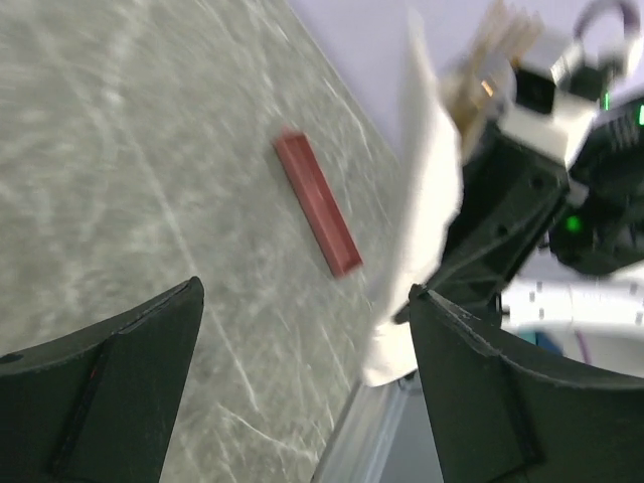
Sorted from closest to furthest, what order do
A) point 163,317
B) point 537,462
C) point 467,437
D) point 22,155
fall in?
point 537,462 < point 467,437 < point 163,317 < point 22,155

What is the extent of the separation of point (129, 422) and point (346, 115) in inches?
24.79

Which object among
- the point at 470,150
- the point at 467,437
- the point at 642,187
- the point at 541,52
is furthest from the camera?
the point at 642,187

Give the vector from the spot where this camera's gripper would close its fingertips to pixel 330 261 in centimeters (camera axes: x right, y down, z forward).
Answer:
(1.9, 0.5, 38.4)

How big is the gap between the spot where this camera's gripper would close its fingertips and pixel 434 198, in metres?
0.071

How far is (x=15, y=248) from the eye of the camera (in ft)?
1.015

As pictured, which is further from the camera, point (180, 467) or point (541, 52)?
point (180, 467)

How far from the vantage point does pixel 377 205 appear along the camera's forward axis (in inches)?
25.65

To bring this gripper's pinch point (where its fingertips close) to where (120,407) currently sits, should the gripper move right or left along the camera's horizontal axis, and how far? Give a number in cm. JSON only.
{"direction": "left", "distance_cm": 4.0}

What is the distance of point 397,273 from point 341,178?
1.393 feet

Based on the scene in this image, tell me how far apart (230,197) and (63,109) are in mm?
181

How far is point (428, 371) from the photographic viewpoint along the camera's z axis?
12.6 centimetres

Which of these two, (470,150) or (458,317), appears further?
(470,150)

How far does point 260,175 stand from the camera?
0.499 m

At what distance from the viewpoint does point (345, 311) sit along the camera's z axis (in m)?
0.539

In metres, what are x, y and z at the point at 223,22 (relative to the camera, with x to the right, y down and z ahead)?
(-0.130, -0.298, 0.525)

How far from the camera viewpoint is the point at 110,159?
1.239ft

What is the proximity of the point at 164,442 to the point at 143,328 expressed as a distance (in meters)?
0.041

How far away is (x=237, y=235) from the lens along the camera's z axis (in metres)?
0.454

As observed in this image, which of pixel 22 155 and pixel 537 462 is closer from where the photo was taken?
pixel 537 462

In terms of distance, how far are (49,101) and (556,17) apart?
0.626m

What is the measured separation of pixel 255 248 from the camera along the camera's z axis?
0.466 meters

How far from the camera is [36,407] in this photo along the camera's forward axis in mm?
64

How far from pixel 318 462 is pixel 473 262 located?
1.089 ft

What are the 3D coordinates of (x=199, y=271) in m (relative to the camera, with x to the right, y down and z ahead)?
(-0.126, 0.028, 0.410)

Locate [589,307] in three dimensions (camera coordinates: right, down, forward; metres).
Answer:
(0.323, 0.076, 0.469)

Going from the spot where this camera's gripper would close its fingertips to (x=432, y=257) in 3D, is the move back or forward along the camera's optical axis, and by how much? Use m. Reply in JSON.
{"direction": "forward", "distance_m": 0.057}
